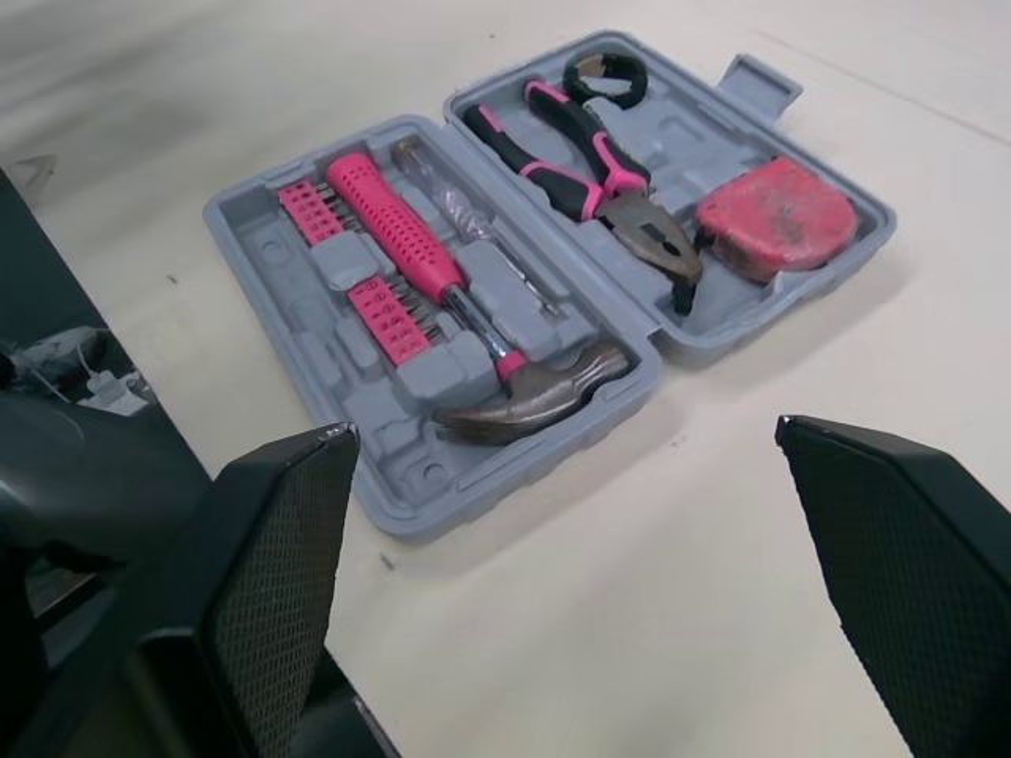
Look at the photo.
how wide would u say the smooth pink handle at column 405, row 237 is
21 mm
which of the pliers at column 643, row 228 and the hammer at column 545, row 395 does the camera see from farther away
the pliers
